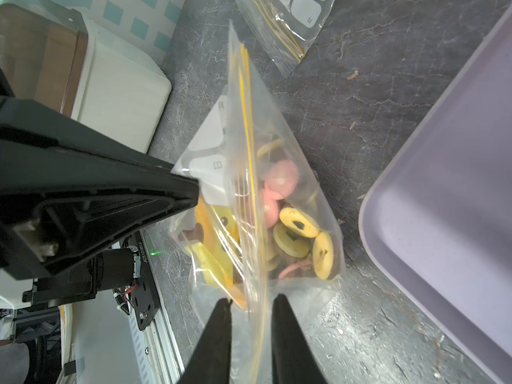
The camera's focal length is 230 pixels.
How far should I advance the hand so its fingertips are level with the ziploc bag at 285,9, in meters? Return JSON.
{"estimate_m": 0.205}

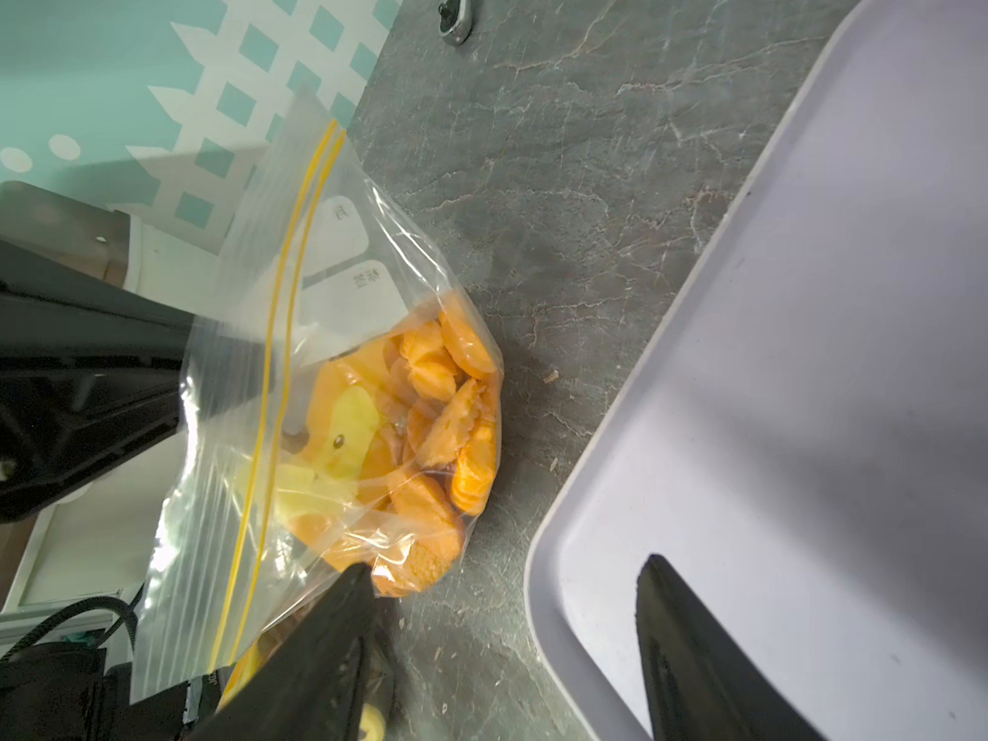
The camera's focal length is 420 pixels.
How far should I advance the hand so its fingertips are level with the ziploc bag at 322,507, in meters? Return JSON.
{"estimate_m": 0.048}

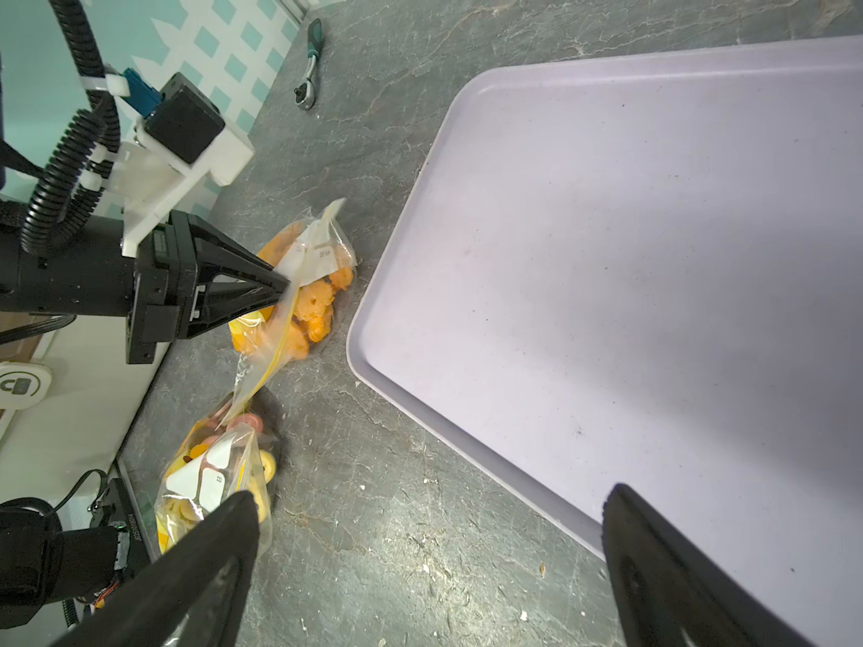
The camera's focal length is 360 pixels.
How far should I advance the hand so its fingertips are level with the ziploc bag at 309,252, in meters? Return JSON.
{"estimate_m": 0.235}

